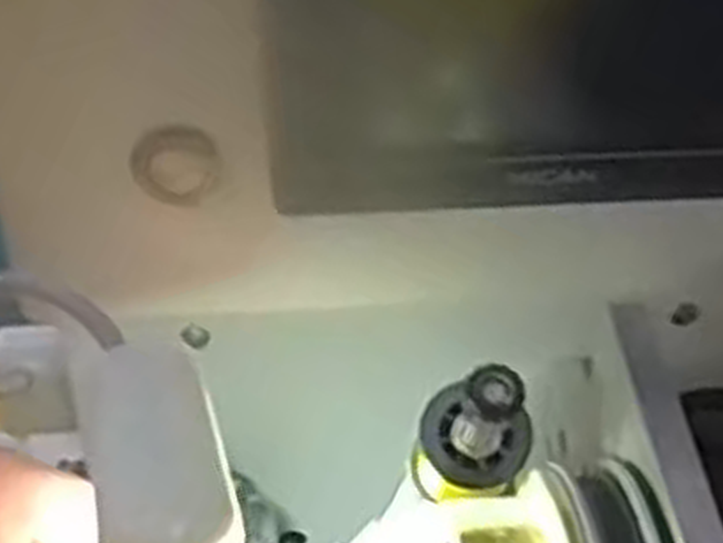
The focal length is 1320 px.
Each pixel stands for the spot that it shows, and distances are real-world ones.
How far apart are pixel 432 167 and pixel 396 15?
1.50 inches

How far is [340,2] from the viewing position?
30.1cm

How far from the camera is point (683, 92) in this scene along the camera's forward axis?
0.32 m

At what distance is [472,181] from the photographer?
32.5 cm

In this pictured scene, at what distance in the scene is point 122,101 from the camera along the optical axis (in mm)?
317

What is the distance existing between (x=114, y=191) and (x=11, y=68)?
0.133 ft

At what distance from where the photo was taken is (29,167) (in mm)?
320

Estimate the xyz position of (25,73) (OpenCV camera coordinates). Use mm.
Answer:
(-74, -43, 306)

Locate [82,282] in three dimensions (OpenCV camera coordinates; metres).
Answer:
(-0.070, 0.003, 0.341)

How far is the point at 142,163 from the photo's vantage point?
12.49 inches

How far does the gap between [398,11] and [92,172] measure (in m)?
0.08

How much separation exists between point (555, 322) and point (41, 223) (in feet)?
0.52

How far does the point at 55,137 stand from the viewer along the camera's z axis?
0.32m

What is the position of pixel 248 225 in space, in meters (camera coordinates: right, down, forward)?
(-0.029, -0.012, 0.352)

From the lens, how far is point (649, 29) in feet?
1.02

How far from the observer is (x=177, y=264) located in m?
0.35
